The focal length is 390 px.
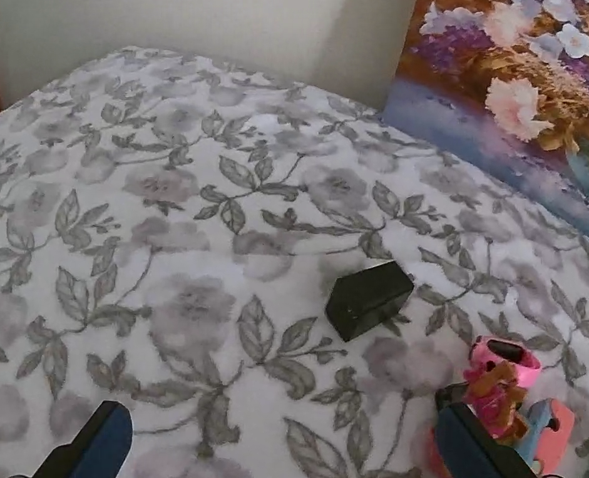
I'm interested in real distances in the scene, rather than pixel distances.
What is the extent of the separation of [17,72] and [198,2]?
816 mm

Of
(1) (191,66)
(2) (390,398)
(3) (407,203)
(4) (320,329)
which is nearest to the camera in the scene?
(2) (390,398)

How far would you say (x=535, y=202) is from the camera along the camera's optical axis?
41.3cm

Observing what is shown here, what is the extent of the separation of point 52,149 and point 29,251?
165mm

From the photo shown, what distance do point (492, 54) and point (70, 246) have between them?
0.473 m

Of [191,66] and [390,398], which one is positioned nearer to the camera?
[390,398]

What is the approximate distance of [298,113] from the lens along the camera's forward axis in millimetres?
461

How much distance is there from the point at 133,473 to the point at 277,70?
57.0cm

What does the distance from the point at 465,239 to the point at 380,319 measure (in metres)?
0.142

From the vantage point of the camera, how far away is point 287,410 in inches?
8.64

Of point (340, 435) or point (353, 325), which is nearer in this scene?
point (340, 435)

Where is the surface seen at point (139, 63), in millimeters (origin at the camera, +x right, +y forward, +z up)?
(-247, 553, 299)

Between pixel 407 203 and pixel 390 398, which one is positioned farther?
pixel 407 203

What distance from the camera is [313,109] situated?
47.2cm

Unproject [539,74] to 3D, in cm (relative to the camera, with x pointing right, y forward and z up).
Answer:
(27.4, 34.4, 19.8)

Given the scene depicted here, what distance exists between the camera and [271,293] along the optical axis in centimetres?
27.6

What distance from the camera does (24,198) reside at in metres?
0.320

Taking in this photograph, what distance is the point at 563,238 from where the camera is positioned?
14.76 inches

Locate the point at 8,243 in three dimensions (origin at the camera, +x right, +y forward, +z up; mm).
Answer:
(-259, 280, 6)

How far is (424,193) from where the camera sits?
382 mm

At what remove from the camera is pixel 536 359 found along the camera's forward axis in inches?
9.31

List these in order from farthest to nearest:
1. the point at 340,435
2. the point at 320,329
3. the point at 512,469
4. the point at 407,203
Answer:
1. the point at 407,203
2. the point at 320,329
3. the point at 340,435
4. the point at 512,469

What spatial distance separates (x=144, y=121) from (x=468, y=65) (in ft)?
1.260
